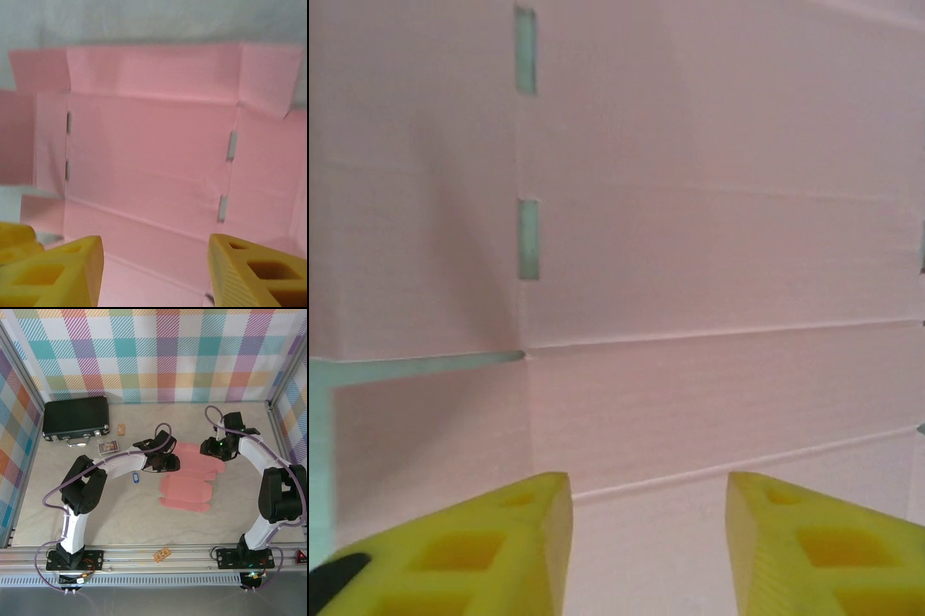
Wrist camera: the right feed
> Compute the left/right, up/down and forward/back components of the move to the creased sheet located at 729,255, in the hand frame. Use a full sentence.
Along the gripper's own axes, the creased sheet located at 729,255 is offset from the fingertips by 2.4 cm to the right, 2.1 cm up and 7.3 cm forward.
